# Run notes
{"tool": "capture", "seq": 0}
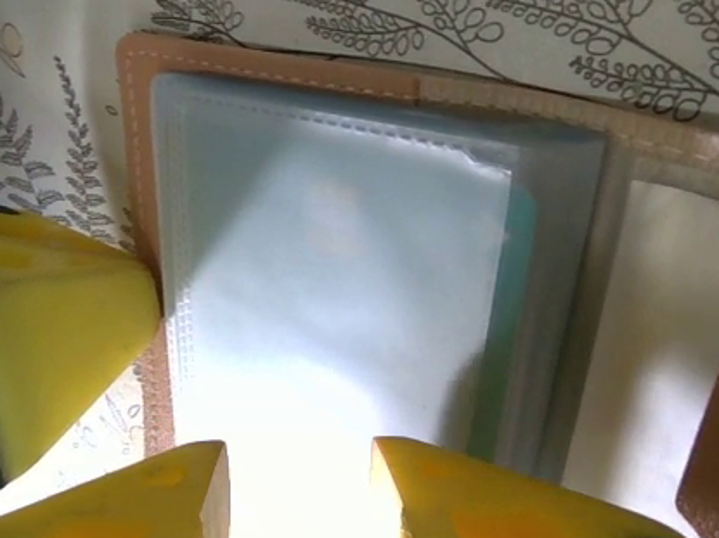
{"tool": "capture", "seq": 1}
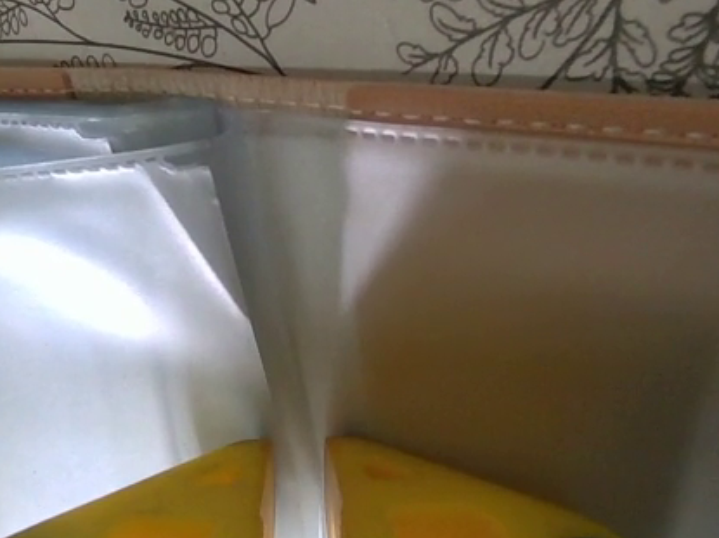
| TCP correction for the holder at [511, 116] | right: 0.8 inches; up: 2.1 inches |
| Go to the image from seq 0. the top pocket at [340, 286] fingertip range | 1.0 inches |
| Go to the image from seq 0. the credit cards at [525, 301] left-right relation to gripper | right |
